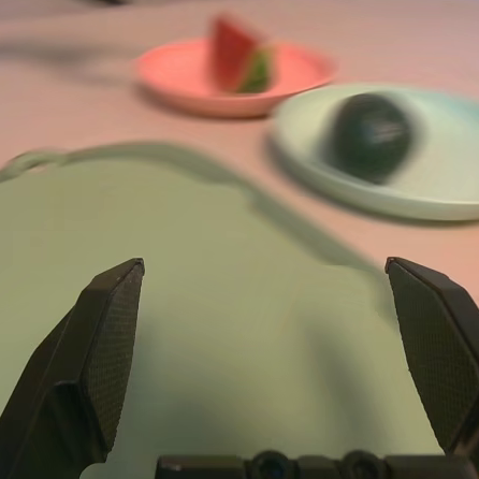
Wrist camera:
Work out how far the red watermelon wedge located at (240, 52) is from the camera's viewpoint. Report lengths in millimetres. 364 millimetres.
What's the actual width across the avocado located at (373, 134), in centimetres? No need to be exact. 5 centimetres.
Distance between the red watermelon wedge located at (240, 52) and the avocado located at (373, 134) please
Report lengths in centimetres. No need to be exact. 18 centimetres.
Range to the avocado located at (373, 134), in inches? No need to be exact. 10 inches.
